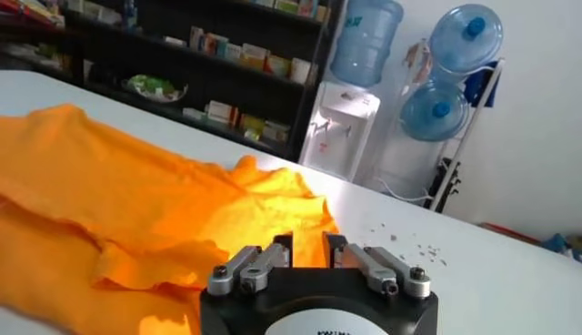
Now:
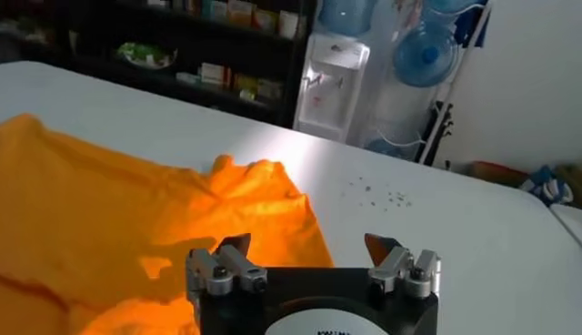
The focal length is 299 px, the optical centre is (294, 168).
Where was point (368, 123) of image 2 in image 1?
[373, 174]
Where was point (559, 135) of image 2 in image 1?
[570, 203]
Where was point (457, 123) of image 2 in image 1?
[464, 182]
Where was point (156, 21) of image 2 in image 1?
[171, 58]
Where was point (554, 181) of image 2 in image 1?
[569, 251]
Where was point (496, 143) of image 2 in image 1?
[504, 206]
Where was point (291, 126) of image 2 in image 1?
hidden
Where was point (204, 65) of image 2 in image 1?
[212, 102]
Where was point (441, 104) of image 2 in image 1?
[449, 161]
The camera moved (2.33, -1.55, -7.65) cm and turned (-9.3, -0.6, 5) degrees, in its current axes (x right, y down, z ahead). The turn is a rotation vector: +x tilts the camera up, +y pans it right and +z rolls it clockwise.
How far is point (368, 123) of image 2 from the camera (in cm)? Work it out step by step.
In image 1: (373, 174)
Lens distortion: small
Without the rotation = (373, 174) rotated by (9.3, 0.6, -5) degrees = (375, 118)
Shift in x = 375 - 368 = 7 px, too small to triangulate
Depth ≈ 184.3 cm
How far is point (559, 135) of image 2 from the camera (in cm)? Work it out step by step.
In image 1: (570, 203)
Lens distortion: small
Without the rotation = (570, 203) rotated by (9.3, 0.6, -5) degrees = (576, 130)
Shift in x = 576 - 559 = 17 px
Pixels from centre = 576 - 294 = 282 px
Depth = (focal length · move right - pixels from centre · move ahead) / shift = (299 · 2.33 - 282 · (-7.65)) / 17 = (696.67 - (-2157.3)) / 17 = 2853.97 / 17 = 167.9 cm
